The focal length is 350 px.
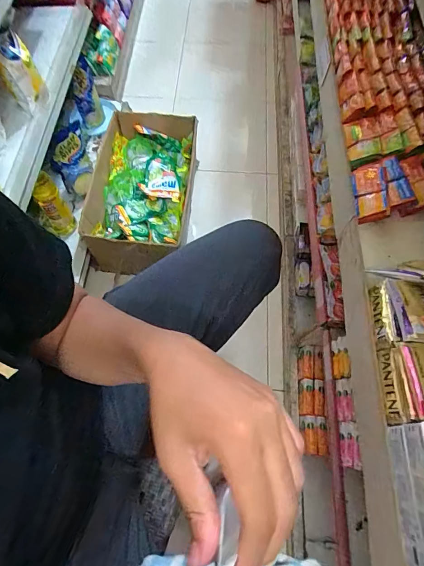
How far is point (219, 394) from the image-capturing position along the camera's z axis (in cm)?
21.7

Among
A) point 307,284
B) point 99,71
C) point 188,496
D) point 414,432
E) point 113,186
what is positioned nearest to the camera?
point 188,496

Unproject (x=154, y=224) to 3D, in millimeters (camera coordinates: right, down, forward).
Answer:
(-184, -187, 1107)

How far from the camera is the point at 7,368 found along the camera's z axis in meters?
0.271

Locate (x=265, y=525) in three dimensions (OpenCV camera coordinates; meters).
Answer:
(0.029, 0.130, 0.193)

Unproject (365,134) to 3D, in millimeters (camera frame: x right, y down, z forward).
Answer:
(286, -276, 654)

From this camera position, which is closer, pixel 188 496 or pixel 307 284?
pixel 188 496

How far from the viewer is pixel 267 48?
1468 mm

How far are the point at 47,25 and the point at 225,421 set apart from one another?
1.230m

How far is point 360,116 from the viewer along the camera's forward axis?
673 millimetres

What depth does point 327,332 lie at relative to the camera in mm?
777

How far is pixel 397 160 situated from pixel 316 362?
525 millimetres

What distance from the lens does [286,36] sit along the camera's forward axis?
5.029ft

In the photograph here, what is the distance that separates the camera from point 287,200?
3.833 ft

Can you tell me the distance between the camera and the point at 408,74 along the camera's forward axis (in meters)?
0.686

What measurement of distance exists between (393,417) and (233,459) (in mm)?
349

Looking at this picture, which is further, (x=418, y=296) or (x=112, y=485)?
(x=418, y=296)

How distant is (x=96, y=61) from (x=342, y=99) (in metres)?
1.008

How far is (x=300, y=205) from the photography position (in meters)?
1.059

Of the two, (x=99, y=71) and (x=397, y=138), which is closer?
(x=397, y=138)

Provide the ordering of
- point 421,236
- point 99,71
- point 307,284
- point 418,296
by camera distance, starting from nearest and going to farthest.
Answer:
point 418,296 → point 421,236 → point 307,284 → point 99,71

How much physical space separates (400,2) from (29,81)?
85.5 centimetres

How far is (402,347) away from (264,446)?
1.096ft
